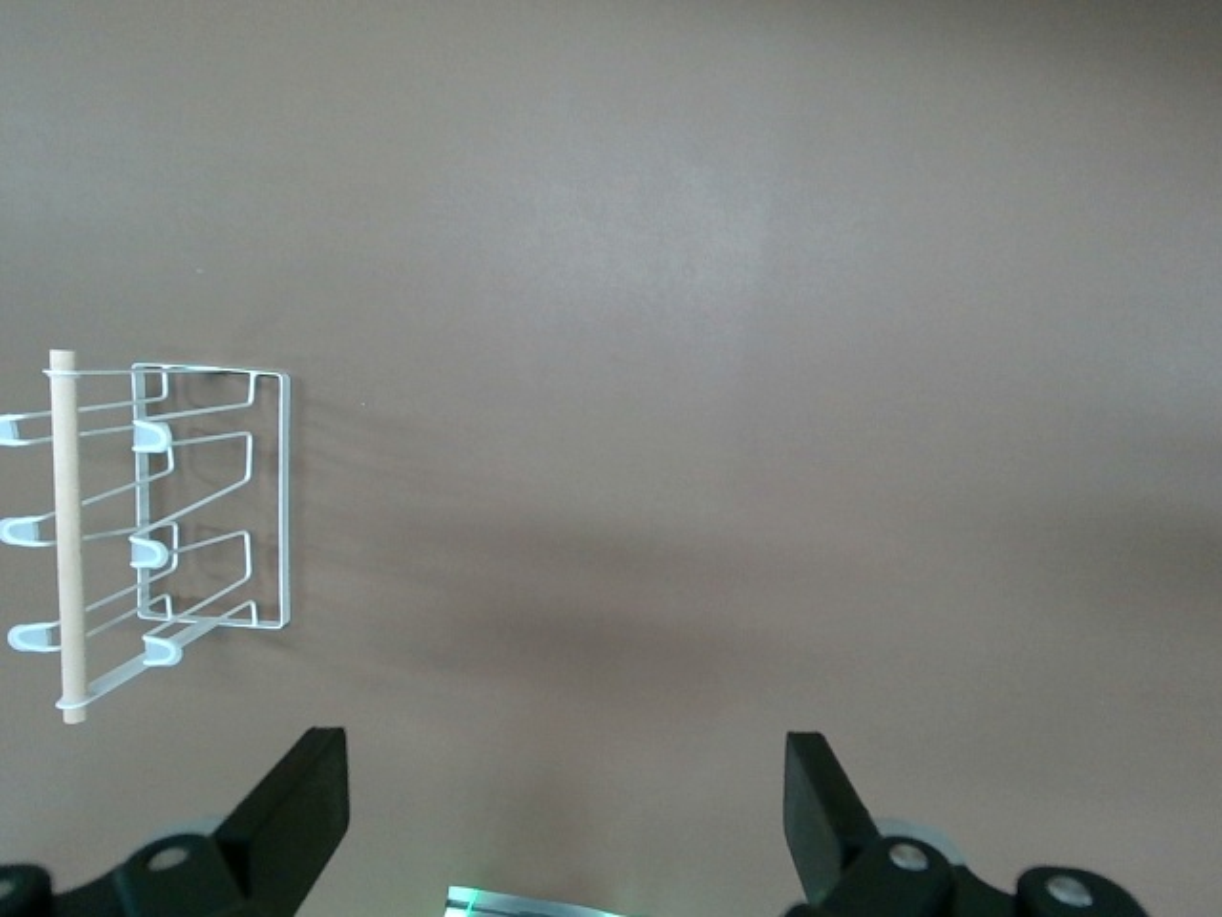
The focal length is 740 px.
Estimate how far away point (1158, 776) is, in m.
0.647
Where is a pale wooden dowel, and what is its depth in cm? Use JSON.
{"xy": [65, 438], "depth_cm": 46.7}
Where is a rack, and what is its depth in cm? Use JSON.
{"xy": [193, 419], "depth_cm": 63.1}
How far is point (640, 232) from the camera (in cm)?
58.9
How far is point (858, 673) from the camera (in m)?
0.644
